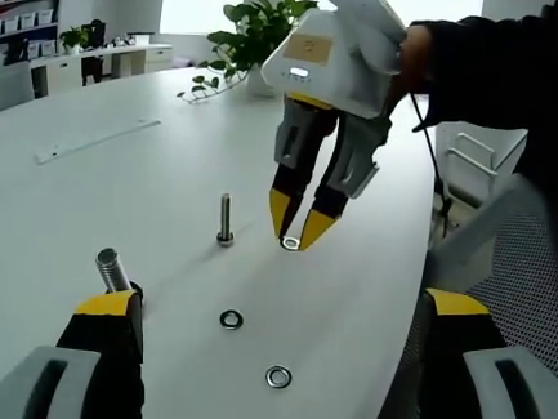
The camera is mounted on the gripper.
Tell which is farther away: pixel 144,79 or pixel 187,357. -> Pixel 144,79
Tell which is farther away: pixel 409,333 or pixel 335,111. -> Pixel 409,333
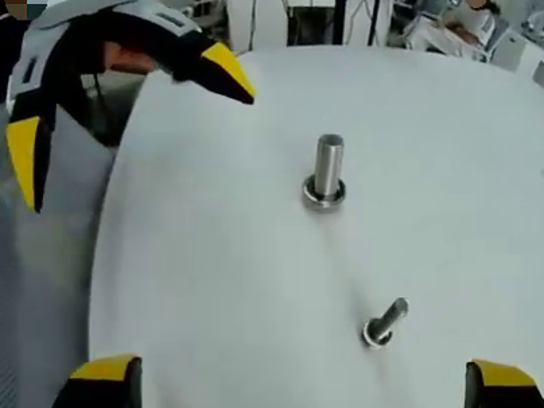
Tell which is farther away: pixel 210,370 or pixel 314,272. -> Pixel 314,272
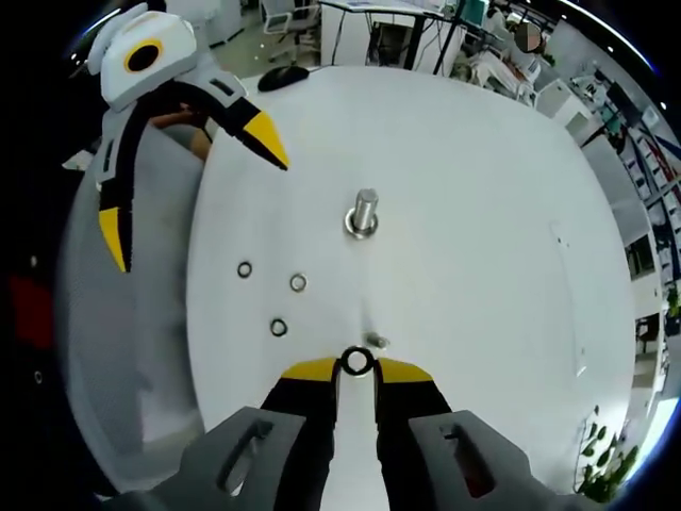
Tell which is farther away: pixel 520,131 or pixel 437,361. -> Pixel 520,131
